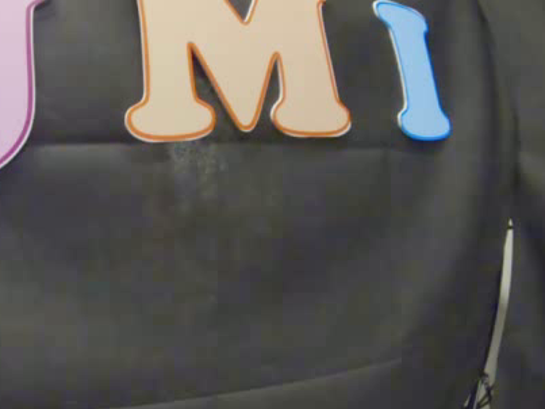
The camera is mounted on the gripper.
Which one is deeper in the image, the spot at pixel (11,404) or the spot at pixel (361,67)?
The spot at pixel (361,67).
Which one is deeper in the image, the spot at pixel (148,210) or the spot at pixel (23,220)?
The spot at pixel (148,210).
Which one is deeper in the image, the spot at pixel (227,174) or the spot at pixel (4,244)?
The spot at pixel (227,174).
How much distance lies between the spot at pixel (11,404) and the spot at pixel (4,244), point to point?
21.1 cm.
